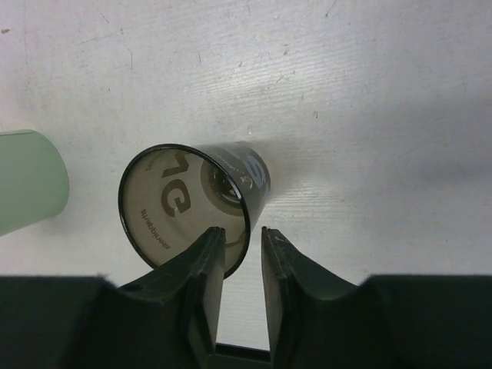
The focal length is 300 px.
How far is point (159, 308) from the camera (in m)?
0.05
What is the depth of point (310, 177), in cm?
24.0
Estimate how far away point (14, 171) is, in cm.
28.2
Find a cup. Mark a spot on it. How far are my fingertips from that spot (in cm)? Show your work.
Where the fingertips would meet: at (238, 221), depth: about 14.9 cm
Cup: at (33, 171), depth: about 29.8 cm
Ahead = object depth - fingertip depth = 29.8 - 14.9 = 14.9 cm
Right of the fingertips: about -20.7 cm
Down from the fingertips: about -3.1 cm
Straight-line distance = sqrt(ahead^2 + right^2 + down^2) = sqrt(14.9^2 + (-20.7)^2 + (-3.1)^2) = 25.7 cm
